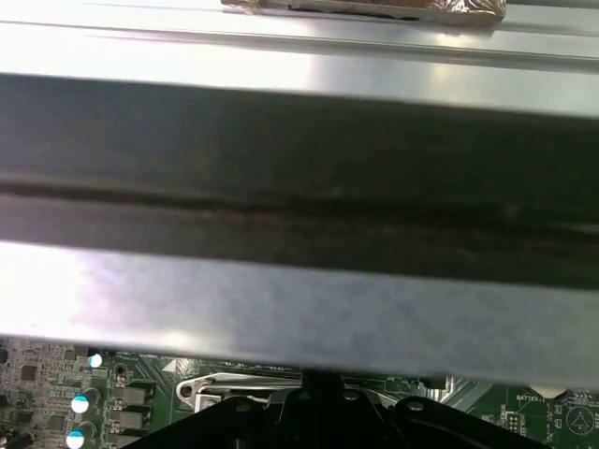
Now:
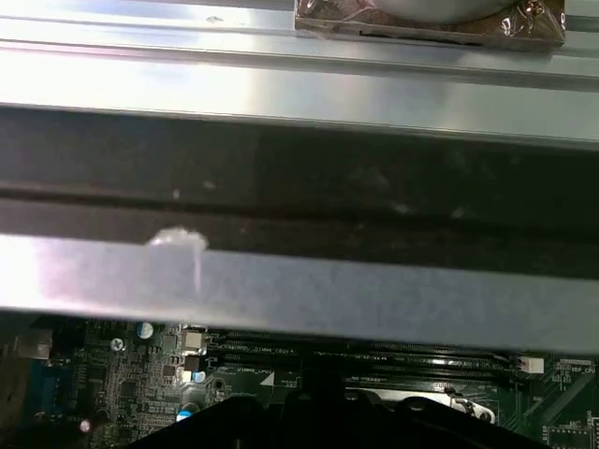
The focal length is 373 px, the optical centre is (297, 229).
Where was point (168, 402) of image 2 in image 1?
[69, 387]
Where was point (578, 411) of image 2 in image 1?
[490, 405]
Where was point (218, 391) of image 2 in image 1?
[119, 376]
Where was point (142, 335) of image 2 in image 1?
hidden
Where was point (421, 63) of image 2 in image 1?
[353, 39]
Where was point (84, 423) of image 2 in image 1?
out of view
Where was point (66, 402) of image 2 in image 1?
out of view
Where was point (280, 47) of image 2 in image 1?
[204, 23]
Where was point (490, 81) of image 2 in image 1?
[427, 58]
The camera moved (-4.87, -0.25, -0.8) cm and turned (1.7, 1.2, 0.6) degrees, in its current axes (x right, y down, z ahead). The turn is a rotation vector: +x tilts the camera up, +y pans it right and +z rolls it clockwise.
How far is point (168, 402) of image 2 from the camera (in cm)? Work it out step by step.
In image 1: (69, 387)
Lens distortion: small
With the camera's turn undone = (69, 387) rotated by (-1.7, -1.2, -0.6) degrees = (57, 405)
Disparity in x = 57 - 168 = -111 px
Pixels from centre = 57 - 297 = -240 px
Depth = (focal length * move right - pixels from centre * move ahead) / disparity = (373 * (-4.87) - (-240) * (-0.8)) / (-111) = (-1816.51 - 192) / (-111) = -2008.51 / (-111) = 18.1 cm
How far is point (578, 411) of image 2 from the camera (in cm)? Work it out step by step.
In image 1: (490, 405)
Lens distortion: small
With the camera's turn undone = (490, 405) rotated by (-1.7, -1.2, -0.6) degrees = (485, 415)
Disparity in x = 485 - 578 = -93 px
Pixels from centre = 485 - 297 = 188 px
Depth = (focal length * move right - pixels from centre * move ahead) / disparity = (373 * (-4.87) - 188 * (-0.8)) / (-93) = (-1816.51 - (-150.4)) / (-93) = -1666.11 / (-93) = 17.9 cm
